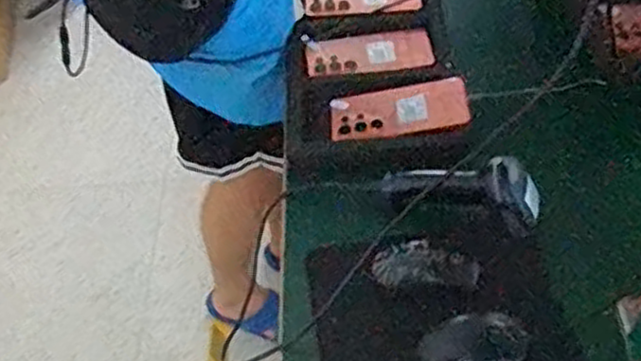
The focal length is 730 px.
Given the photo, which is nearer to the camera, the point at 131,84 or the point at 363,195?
the point at 363,195

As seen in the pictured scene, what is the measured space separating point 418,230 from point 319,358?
0.548 ft

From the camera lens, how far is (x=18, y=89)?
6.223 ft

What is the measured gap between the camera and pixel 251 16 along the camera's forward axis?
90.3cm

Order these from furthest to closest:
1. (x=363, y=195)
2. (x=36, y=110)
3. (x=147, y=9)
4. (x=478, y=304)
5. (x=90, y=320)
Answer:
(x=36, y=110) → (x=90, y=320) → (x=147, y=9) → (x=363, y=195) → (x=478, y=304)

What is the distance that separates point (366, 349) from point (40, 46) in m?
1.568

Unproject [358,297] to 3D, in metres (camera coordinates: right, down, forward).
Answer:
(0.039, 0.117, 0.734)

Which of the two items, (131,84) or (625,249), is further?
(131,84)

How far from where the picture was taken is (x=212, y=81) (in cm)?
95.4

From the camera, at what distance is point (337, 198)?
80.7 cm

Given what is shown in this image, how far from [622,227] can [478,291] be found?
17.1 cm

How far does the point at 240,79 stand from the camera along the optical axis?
961 mm

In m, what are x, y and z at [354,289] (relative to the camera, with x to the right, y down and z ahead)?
(0.035, 0.110, 0.737)

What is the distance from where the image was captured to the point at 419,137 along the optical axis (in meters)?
0.839

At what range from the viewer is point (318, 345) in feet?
2.362

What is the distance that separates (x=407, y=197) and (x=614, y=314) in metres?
0.243

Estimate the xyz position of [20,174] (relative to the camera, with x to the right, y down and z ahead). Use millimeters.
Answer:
(-694, -14, 1738)

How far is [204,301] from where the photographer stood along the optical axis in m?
1.531

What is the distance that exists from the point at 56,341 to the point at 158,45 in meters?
0.827

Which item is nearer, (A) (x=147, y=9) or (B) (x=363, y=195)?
(B) (x=363, y=195)

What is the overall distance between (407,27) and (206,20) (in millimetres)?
276

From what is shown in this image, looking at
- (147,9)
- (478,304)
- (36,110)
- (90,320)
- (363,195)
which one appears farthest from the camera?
(36,110)

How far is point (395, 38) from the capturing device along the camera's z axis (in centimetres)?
98.4
